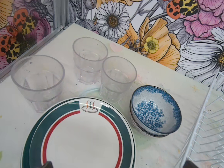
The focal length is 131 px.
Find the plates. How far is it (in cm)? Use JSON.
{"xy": [82, 150], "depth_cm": 24.5}
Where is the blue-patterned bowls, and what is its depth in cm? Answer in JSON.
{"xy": [156, 111], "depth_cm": 33.7}
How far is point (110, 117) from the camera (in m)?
0.29
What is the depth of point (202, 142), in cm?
36.7
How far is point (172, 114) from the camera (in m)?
0.31
